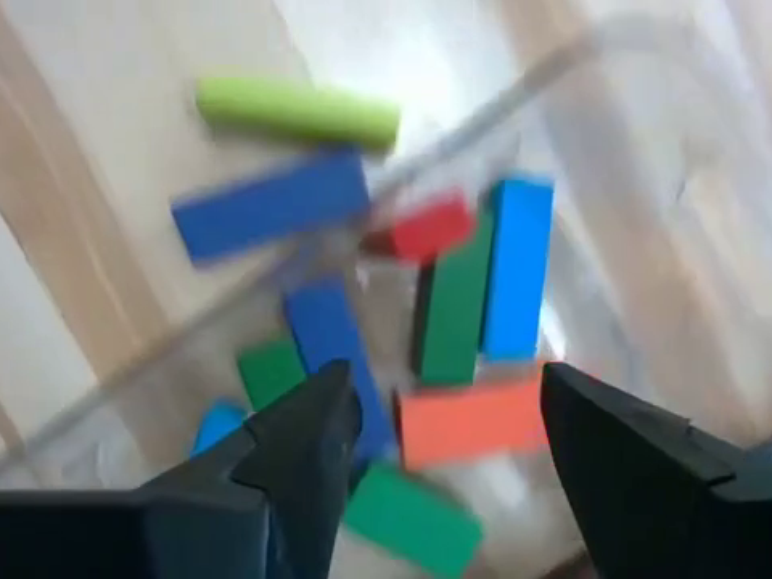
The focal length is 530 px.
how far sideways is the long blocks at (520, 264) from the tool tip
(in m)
Close to 0.038 m right.
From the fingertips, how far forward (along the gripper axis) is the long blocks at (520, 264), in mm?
117 mm or so.
